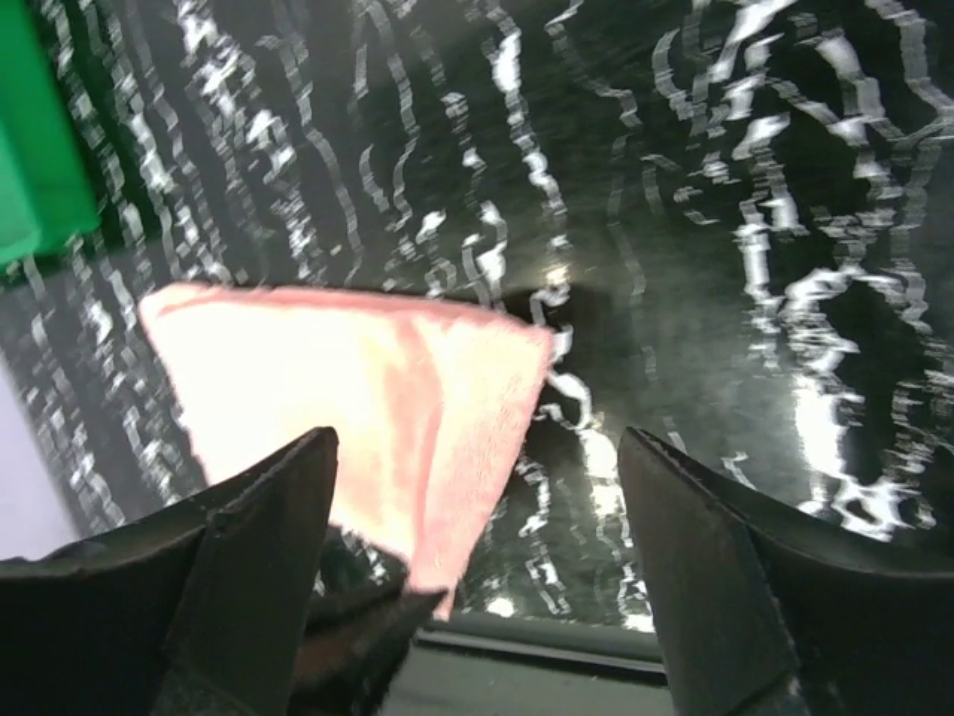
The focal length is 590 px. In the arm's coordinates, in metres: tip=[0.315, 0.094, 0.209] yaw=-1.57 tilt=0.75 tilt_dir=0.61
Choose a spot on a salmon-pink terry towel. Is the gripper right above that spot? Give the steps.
Salmon-pink terry towel: pixel (425, 387)
Going straight down, the gripper lands at: (650, 309)
Offset right in the picture ~ -0.129 m
Offset up in the picture ~ -0.055 m
Picture right, in the arm's axes = (cos(yaw), sin(yaw)) = (cos(-1.57), sin(-1.57)) = (0.001, -1.000)
Picture up, in the arm's axes = (-sin(yaw), cos(yaw)) = (1.000, 0.001)
Move = offset right * picture right + offset up * picture up = -0.129 * (0.001, -1.000) + (-0.055) * (1.000, 0.001) = (-0.055, 0.129) m
New position = tip + move = (0.315, 0.094) + (-0.055, 0.129) = (0.260, 0.223) m
Distance to move = sqrt((-0.055)**2 + 0.129**2) = 0.140 m
Lined up (within 0.02 m)? 0.140 >= 0.02, so no
